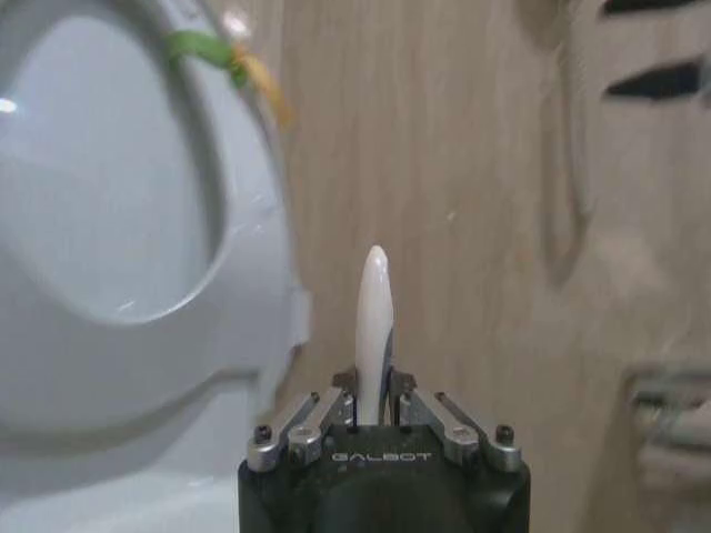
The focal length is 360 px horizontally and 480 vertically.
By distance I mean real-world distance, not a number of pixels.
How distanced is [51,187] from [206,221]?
0.444 feet

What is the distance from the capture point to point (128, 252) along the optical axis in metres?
0.353

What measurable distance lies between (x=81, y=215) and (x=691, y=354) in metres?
0.721

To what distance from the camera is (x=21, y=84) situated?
12.40 inches

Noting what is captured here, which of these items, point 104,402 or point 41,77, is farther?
point 41,77

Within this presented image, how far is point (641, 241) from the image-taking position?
50.8 cm

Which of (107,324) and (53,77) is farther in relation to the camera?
(53,77)

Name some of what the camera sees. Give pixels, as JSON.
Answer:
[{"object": "toilet brush", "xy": [373, 322]}]

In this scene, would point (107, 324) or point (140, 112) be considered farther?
point (140, 112)

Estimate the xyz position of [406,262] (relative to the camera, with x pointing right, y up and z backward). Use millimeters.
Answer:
(93, 12, -711)

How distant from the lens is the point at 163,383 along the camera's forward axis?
0.324 meters

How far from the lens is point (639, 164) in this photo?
517mm

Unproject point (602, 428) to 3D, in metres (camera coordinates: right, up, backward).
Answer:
(0.354, -0.171, -0.515)

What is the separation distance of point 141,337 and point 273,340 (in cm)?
15.2

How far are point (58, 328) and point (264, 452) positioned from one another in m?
0.231

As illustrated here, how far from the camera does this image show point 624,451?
1.631ft

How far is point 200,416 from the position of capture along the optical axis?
366 mm

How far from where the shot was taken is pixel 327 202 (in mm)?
841
